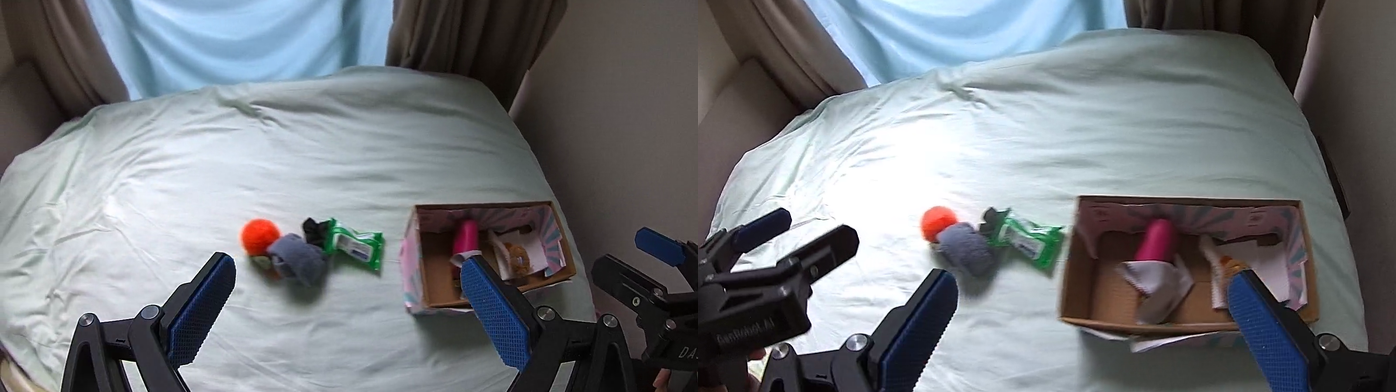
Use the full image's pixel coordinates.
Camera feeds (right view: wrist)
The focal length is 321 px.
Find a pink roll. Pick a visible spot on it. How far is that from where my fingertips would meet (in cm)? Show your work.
Where the fingertips would meet: pixel (1092, 271), depth ≈ 12.9 cm
Pink roll: pixel (1157, 238), depth ≈ 41.2 cm
Forward = object depth − fingertip depth = 41.2 − 12.9 = 28.3 cm
Right of the fingertips ≈ 8.7 cm
Down from the fingertips ≈ 3.7 cm
Distance = √(forward² + right² + down²) = √(28.3² + 8.7² + 3.7²) = 29.8 cm
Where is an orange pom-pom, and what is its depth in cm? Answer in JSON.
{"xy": [939, 223], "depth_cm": 51.1}
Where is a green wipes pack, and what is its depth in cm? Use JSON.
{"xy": [1028, 238], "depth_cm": 49.2}
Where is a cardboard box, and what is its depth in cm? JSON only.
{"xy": [1073, 297], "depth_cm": 39.3}
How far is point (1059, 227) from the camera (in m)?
0.517
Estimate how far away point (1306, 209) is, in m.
0.452
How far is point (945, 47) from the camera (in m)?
1.066
